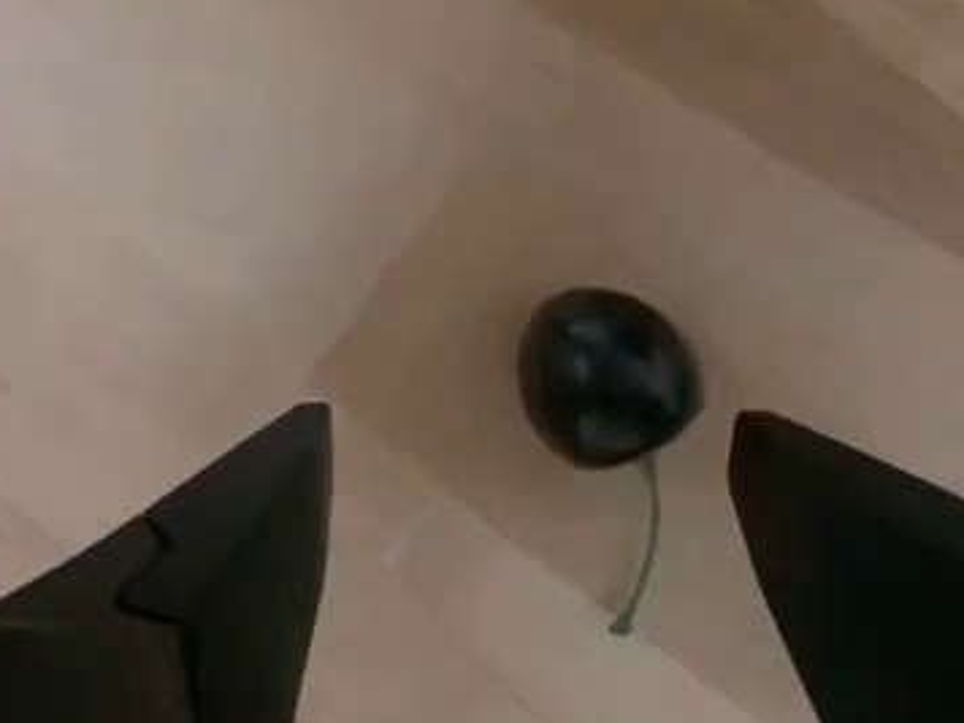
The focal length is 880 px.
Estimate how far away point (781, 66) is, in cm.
13.4
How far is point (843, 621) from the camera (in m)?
0.084
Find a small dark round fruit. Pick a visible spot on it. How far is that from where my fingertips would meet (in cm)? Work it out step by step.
Where the fingertips would meet: at (522, 443), depth ≈ 10.9 cm
Small dark round fruit: at (602, 366), depth ≈ 12.1 cm
Ahead = object depth - fingertip depth = 12.1 - 10.9 = 1.2 cm
Right of the fingertips ≈ 1.2 cm
Down from the fingertips ≈ -0.8 cm
Straight-line distance = sqrt(ahead^2 + right^2 + down^2) = sqrt(1.2^2 + 1.2^2 + (-0.8)^2) = 1.9 cm
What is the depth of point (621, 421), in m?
0.122
